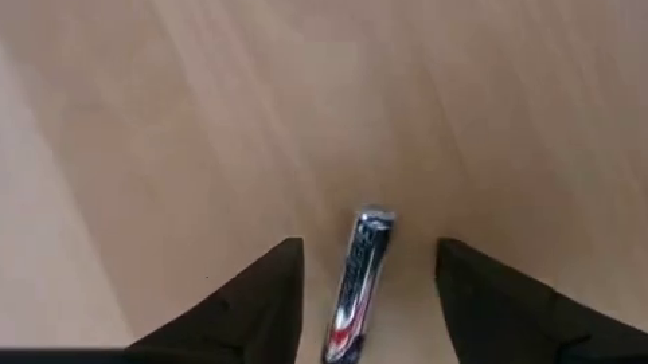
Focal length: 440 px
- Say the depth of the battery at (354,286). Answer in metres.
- 0.111 metres
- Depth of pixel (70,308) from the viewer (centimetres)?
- 13.3 centimetres
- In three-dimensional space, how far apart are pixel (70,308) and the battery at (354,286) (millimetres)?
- 88 millimetres
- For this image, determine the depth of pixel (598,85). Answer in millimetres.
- 96 millimetres
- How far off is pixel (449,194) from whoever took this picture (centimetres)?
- 10.6 centimetres
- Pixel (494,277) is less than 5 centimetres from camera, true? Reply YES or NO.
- NO
